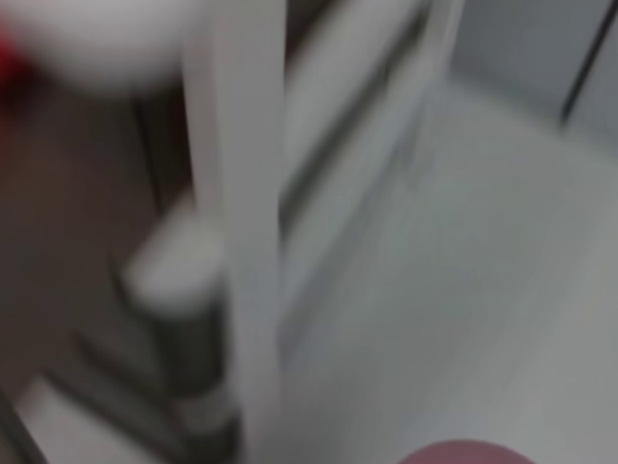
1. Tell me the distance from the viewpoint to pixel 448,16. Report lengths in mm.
365
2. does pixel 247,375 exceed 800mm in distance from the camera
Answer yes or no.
no
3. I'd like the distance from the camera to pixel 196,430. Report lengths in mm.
349
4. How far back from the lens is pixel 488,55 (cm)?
50.5
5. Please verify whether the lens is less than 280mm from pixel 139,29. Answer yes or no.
yes
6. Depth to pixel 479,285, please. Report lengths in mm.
457
